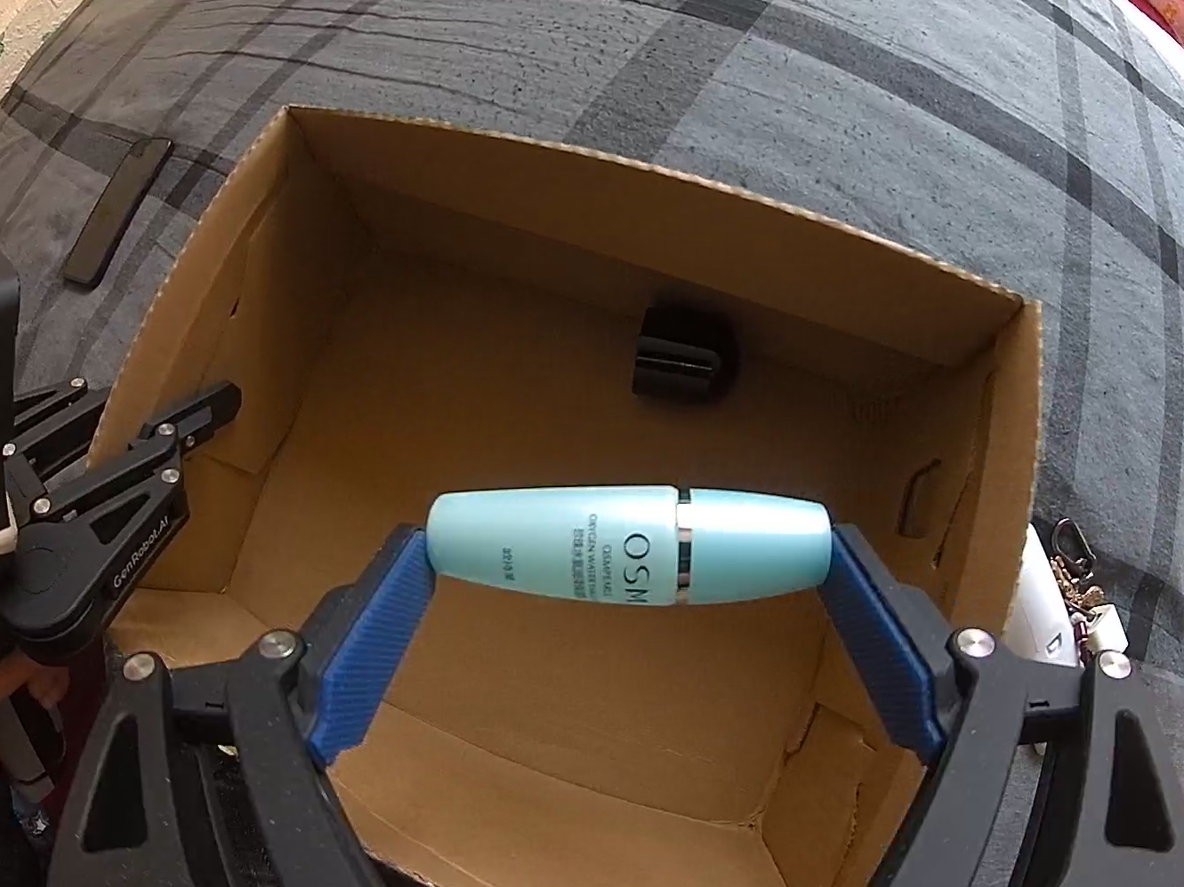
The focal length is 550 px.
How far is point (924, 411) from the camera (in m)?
0.20
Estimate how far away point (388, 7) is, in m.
0.37
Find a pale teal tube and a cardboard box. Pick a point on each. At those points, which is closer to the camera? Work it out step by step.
Pale teal tube: pixel (610, 545), depth ≈ 10.5 cm
Cardboard box: pixel (422, 305), depth ≈ 26.5 cm
Comparison: 10.5 < 26.5
Closer: pale teal tube
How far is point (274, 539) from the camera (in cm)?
22.8
